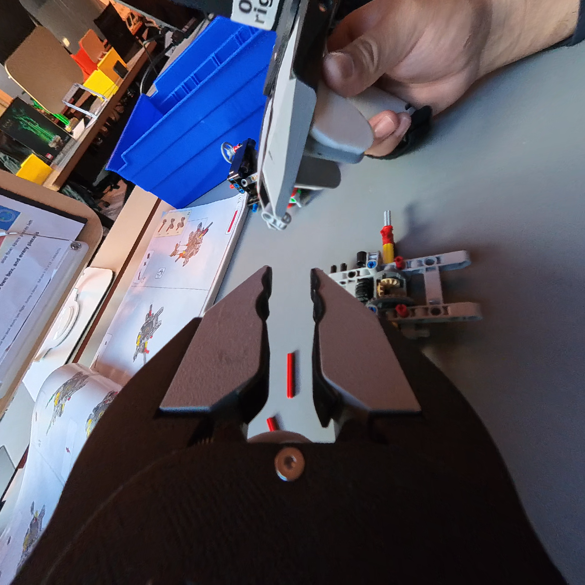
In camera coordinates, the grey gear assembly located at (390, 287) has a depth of 15.8 centimeters.
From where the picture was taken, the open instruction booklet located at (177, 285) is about 30.2 centimeters away.
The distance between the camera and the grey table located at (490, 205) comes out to 15.9 centimeters.
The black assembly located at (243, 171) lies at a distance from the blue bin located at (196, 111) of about 9.7 centimeters.
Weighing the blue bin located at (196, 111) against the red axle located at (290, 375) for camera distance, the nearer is the red axle.
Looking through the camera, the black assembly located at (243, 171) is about 25.4 centimeters away.
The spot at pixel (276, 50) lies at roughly 16.2 centimeters from the camera.
